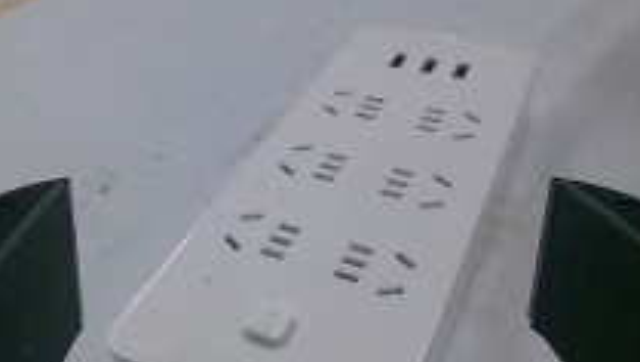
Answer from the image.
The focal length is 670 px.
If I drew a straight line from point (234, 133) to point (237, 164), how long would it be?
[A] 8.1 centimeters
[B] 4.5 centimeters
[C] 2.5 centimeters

C

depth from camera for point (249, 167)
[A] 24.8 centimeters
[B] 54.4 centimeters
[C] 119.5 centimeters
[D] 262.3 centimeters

A

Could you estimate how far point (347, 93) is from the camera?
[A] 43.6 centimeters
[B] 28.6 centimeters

B

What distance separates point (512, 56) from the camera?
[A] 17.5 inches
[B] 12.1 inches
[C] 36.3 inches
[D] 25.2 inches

B

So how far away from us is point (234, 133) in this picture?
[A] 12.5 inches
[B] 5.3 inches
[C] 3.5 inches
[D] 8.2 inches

A

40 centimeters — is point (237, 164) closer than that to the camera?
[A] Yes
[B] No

A

